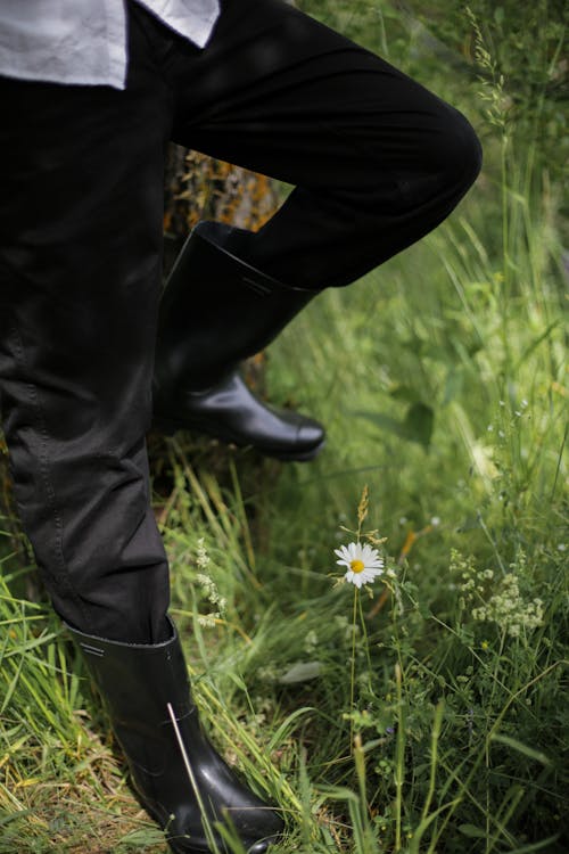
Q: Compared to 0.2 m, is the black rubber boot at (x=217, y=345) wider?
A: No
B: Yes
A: B
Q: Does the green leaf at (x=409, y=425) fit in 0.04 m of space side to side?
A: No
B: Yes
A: A
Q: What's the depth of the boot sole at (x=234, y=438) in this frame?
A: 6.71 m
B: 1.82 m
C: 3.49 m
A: B
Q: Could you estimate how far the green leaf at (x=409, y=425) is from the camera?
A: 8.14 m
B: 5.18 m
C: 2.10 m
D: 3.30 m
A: C
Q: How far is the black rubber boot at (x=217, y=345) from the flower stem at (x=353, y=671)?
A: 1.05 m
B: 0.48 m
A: B
